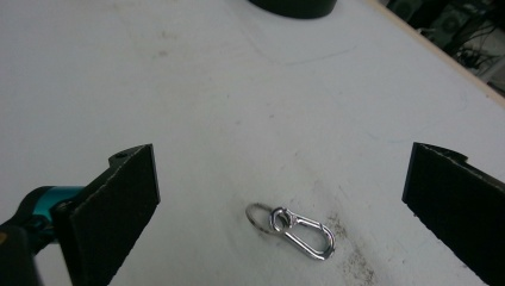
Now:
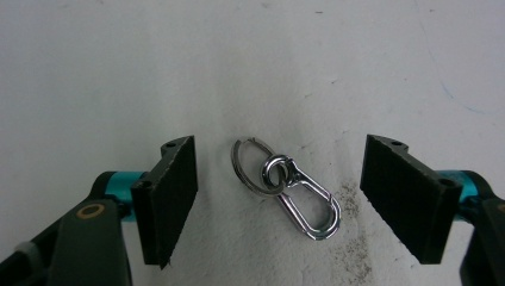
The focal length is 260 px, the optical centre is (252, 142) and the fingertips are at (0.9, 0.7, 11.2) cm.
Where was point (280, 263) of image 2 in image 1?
out of view
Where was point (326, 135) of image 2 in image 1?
[304, 188]
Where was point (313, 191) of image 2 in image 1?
[308, 225]
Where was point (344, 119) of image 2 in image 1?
[312, 174]
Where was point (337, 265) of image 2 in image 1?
[347, 276]
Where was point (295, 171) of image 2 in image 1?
[291, 215]
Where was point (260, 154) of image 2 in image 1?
[264, 212]
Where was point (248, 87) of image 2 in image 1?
[243, 173]
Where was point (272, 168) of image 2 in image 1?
[275, 219]
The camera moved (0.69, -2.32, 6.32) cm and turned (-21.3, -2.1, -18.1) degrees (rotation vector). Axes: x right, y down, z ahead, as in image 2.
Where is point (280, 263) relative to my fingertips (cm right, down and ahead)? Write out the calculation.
In image 1: out of view, so can't triangulate
Depth ≈ 12.1 cm
Right of the camera = (x - centre x) × depth / focal length = (280 - 252) × 12.1 / 260 = 1.3 cm
Down from the camera = (y - centre y) × depth / focal length = (263 - 142) × 12.1 / 260 = 5.6 cm
Offset = (right, down, depth) - fingertips = (1.3, 5.6, 12.1) - (0.9, 0.7, 11.2) = (0.4, 4.9, 0.9) cm
Between the fingers? no
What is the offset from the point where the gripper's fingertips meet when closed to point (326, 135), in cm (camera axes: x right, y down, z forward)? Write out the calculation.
In image 1: (304, 188)
Lens distortion: small
With the camera's turn undone = (304, 188) rotated by (21.3, 2.1, 18.1) degrees = (312, 107)
Shift in y = 107 - 135 = -28 px
Pixels from centre = 107 - 142 = -35 px
Depth = (focal length × move down - pixels from centre × move ahead) / shift = (260 × (-2.32) - (-35) × 6.32) / (-28) = (-603.2 - (-221.2)) / (-28) = -382 / (-28) = 13.6 cm
Right of the camera = (x - centre x) × depth / focal length = (326 - 252) × 13.6 / 260 = 3.9 cm
Down from the camera = (y - centre y) × depth / focal length = (135 - 142) × 13.6 / 260 = -0.4 cm
Offset = (right, down, depth) - fingertips = (3.9, -0.4, 13.6) - (0.9, 0.7, 11.2) = (3.0, -1.1, 2.4) cm
Between the fingers? no
